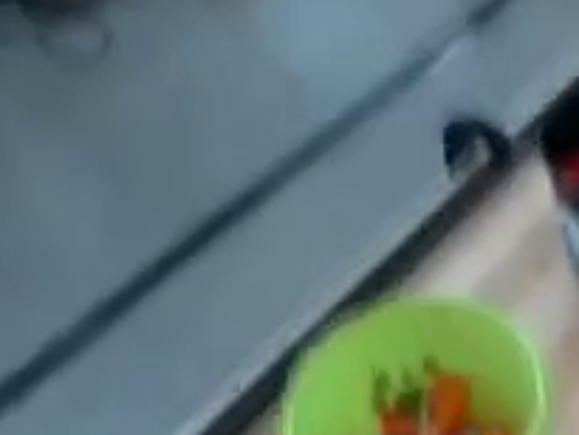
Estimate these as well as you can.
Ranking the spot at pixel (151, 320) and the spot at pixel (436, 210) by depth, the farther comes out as the spot at pixel (151, 320).
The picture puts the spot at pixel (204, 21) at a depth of 2.83 metres.
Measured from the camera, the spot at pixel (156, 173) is 2.37 metres away.
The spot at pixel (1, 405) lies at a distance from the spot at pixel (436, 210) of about 1.42 metres.
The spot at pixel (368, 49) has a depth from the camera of 2.56 metres.
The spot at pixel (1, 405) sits 1.94 metres from the camera.
